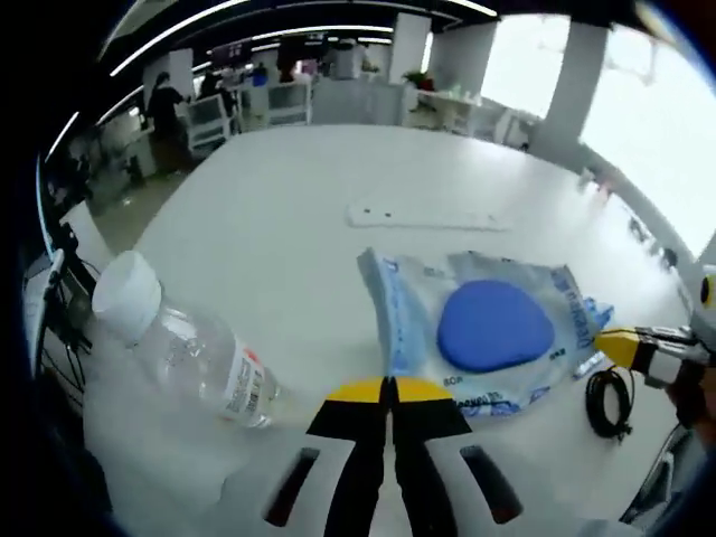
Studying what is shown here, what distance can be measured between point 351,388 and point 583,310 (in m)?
0.21

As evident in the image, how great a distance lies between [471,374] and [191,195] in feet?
1.97

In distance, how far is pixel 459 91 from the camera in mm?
2504

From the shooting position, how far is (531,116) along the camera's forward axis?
211.8 cm

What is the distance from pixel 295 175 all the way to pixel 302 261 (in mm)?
256

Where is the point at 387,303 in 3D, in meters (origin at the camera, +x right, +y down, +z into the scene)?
(0.004, 0.017, 0.142)

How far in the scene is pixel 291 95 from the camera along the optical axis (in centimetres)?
155.9

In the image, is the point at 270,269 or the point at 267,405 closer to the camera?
the point at 267,405

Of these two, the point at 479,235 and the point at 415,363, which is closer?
the point at 415,363

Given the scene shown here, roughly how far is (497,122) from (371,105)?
6.911ft

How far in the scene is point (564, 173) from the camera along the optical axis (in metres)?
0.81

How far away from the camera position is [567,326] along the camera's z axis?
164 millimetres

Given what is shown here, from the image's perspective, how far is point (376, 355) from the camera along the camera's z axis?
0.23 metres

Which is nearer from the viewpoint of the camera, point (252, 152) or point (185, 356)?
point (185, 356)

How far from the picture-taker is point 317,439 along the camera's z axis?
0.209 ft

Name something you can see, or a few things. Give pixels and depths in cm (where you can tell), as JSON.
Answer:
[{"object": "white cap", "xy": [126, 297]}, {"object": "white worktop", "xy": [290, 191], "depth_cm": 39.9}, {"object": "clear plastic packet", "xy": [481, 330]}, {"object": "flat white strip", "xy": [431, 215], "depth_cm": 38.5}, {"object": "coiled black cable", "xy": [610, 403]}]

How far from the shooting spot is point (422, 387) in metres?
0.10

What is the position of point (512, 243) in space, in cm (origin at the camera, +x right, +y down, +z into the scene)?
(22.9, -5.6, 36.6)
